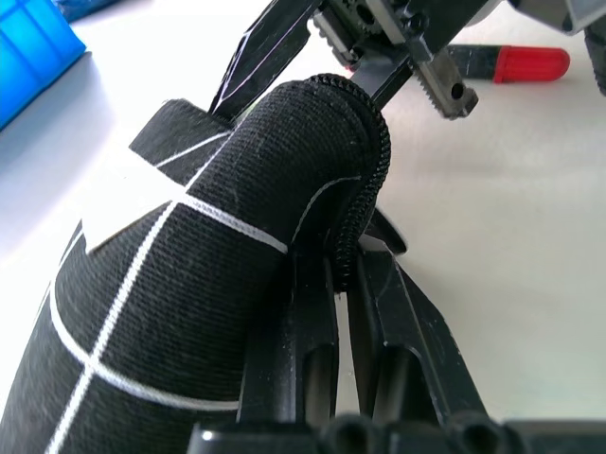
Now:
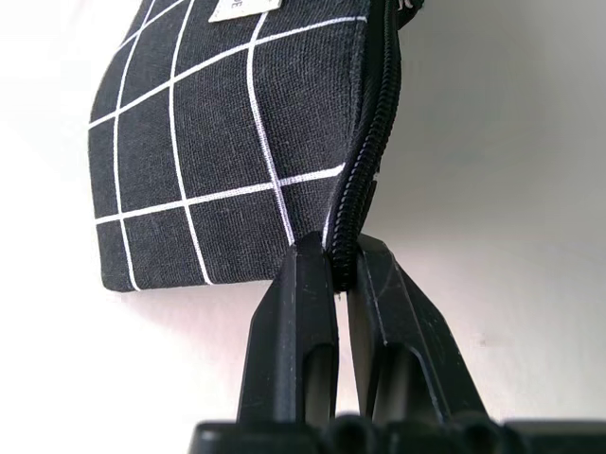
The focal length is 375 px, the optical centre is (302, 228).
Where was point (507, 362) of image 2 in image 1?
out of view
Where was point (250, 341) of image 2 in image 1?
on the gripper
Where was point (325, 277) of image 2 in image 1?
on the gripper
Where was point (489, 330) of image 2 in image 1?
out of view
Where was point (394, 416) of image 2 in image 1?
on the gripper
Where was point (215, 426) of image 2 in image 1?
on the gripper
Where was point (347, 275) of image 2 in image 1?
on the gripper
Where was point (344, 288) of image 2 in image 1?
on the gripper
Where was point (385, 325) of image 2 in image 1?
on the gripper
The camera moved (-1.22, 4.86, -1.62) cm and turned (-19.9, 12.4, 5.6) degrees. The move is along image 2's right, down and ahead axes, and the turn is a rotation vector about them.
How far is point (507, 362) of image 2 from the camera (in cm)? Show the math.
Same point in image 1: out of view, so can't triangulate
Depth by eye ~ 14.4 cm
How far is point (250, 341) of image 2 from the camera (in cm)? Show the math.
Same point in image 1: it moves with the camera, so can't triangulate
Depth by eye ~ 6.5 cm
